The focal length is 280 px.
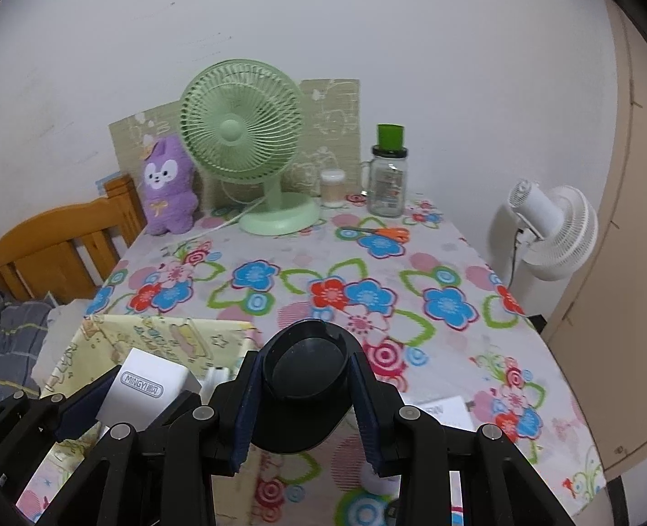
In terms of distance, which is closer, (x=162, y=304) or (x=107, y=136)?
(x=162, y=304)

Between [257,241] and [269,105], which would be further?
[257,241]

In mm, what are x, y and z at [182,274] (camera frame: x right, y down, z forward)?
(-236, 16, 430)

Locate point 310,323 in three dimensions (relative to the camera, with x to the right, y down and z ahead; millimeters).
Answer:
(-6, 29, 135)

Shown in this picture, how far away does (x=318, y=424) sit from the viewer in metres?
0.105

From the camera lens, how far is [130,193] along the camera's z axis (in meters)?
0.558

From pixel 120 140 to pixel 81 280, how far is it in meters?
0.489

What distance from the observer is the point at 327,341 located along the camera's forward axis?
13.3cm

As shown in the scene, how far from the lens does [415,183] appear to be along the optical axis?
2.231 feet

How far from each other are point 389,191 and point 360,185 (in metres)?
0.154

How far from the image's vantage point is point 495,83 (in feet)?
1.707

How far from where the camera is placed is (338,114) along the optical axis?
1.864 ft

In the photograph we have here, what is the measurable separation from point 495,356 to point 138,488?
354mm

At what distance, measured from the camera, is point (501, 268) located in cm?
88.1

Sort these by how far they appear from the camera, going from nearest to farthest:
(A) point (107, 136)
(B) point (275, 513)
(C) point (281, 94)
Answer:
(B) point (275, 513), (C) point (281, 94), (A) point (107, 136)

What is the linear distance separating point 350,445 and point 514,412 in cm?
18.2

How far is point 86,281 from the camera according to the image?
2.210 ft

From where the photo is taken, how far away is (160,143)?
1.687 feet

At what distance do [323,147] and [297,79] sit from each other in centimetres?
17.2

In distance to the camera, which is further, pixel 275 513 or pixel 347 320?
pixel 347 320

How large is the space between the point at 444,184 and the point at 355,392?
71.6 centimetres

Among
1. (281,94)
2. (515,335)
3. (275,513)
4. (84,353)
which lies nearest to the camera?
(275,513)

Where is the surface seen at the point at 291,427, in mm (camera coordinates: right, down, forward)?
(-13, 69, 104)
